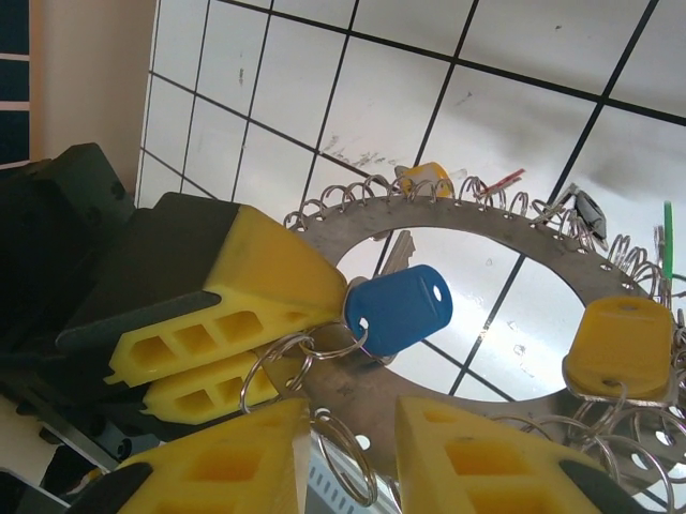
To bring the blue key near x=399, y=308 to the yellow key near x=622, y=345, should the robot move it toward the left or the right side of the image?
Right
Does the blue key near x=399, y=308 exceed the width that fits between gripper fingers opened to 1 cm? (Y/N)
Y
